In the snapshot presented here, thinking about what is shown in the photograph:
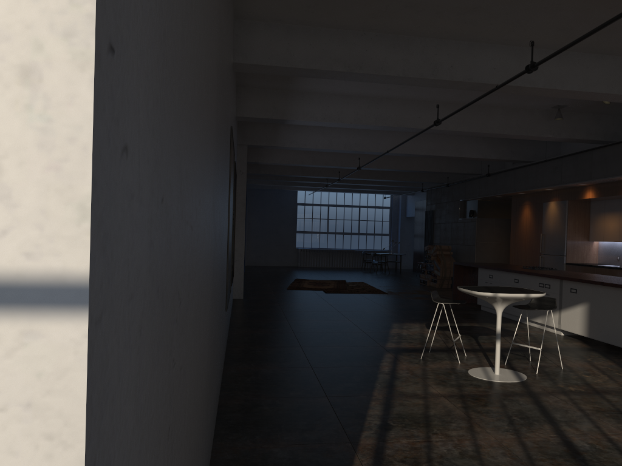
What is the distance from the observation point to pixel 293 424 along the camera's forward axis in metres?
4.20

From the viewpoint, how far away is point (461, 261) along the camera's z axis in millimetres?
16535

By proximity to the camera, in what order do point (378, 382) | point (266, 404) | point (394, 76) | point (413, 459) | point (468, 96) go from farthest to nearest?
point (468, 96) → point (394, 76) → point (378, 382) → point (266, 404) → point (413, 459)

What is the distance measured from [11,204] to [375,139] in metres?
12.2

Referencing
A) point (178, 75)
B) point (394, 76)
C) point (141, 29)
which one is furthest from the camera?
point (394, 76)

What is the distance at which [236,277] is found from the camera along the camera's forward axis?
1213 centimetres

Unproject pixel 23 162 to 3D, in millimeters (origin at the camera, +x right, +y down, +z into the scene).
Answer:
(-332, -88, 575)

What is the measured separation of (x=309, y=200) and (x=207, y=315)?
2295 cm

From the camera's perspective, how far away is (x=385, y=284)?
17.1 metres

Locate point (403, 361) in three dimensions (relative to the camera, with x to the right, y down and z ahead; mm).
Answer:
(840, 1403, 6468)

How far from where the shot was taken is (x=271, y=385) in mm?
5262

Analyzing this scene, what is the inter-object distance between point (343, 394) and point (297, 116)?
18.5 feet

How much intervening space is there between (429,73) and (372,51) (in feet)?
2.52

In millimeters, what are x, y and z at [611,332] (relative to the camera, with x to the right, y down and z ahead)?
(3818, 1213, 7399)

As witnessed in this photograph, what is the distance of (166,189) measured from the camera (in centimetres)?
115

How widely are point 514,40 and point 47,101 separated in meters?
7.01

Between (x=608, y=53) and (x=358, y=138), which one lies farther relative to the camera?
(x=358, y=138)

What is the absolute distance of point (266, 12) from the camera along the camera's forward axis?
19.8 ft

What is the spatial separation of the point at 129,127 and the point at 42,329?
0.32 metres

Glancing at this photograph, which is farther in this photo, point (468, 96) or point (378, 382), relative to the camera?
point (468, 96)

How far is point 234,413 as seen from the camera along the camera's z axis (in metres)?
4.41

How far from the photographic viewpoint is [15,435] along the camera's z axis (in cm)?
58

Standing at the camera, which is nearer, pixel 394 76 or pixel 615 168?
pixel 394 76
